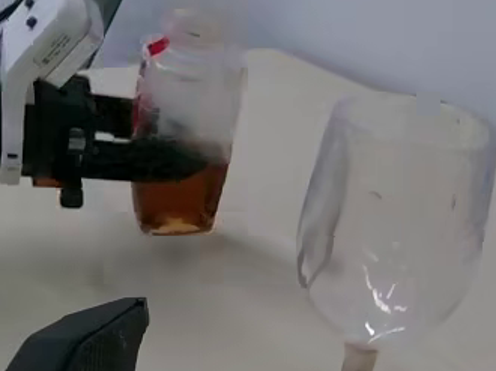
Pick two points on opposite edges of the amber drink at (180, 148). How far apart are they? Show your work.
True size ≈ 14.8 cm
Opposite edges: (168, 235), (202, 7)
Size in the image = sqrt((202 - 168)^2 + (235 - 7)^2) = 231 px
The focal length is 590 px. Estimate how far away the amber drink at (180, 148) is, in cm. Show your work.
Depth = focal length * true size / size in the image = 590 * 14.8 / 231 = 37.8 cm
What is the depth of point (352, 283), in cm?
20.1
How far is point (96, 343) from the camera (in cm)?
7.8
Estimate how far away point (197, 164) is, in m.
0.371
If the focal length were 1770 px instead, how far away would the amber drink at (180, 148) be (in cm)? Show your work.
Depth = focal length * true size / size in the image = 1770 * 14.8 / 231 = 113.4 cm
